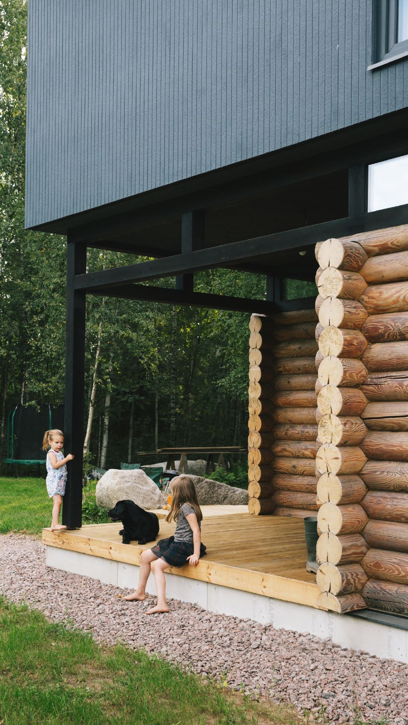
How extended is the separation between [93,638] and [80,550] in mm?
2402

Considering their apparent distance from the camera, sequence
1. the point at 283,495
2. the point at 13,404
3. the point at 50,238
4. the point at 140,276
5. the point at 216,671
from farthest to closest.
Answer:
the point at 13,404, the point at 50,238, the point at 283,495, the point at 140,276, the point at 216,671

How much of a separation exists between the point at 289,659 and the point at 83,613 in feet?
7.20

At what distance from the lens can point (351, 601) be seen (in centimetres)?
533

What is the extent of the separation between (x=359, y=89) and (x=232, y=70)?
1.59m

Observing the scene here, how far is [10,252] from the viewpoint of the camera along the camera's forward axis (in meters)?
21.7

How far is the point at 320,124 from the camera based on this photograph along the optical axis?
18.6 feet

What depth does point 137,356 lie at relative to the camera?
20.9 meters

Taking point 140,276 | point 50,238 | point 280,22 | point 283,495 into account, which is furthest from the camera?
point 50,238

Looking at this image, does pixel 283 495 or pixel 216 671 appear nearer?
pixel 216 671

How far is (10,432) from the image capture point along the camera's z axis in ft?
67.7

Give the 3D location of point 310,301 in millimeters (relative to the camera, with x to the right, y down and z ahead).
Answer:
(1418, -814, 9703)

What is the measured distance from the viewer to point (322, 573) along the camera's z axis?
17.6ft

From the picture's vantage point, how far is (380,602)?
5.34 metres

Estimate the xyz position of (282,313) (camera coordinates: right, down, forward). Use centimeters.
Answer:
(107, -67, 989)

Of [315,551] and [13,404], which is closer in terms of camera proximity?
[315,551]

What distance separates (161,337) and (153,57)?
1834 cm

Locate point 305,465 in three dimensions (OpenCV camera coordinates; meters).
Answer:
(1.32, 1.34, 9.43)

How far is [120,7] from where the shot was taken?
788cm

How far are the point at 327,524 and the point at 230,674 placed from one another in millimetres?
1259

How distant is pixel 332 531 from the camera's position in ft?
17.5

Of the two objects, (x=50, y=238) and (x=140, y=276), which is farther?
(x=50, y=238)

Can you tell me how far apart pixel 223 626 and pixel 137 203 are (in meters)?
4.39
